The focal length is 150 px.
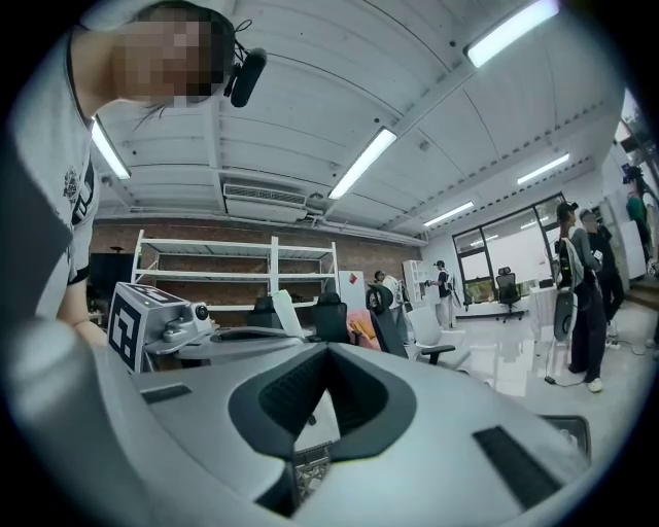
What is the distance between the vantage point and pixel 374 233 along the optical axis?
3.07 meters

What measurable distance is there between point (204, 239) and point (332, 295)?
7.031ft

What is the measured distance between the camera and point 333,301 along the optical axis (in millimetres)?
2013

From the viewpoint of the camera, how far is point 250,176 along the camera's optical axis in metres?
1.76

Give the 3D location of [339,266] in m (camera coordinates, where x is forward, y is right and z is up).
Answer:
(2.872, 0.211, -0.069)

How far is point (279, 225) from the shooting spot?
98.43 inches

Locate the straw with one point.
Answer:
(284,309)

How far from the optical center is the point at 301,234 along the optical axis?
8.902ft

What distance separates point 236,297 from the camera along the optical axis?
196.3cm

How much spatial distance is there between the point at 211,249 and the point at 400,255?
379.6cm

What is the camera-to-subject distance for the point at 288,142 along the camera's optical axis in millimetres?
1423

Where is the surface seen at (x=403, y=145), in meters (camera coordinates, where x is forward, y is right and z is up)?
(1.474, 0.890, 1.385)

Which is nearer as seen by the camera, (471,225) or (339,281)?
(339,281)

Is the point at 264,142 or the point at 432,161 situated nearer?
the point at 264,142

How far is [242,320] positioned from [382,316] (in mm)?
1917

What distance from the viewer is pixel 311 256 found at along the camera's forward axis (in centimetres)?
250.7

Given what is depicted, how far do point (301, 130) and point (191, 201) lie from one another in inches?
81.69
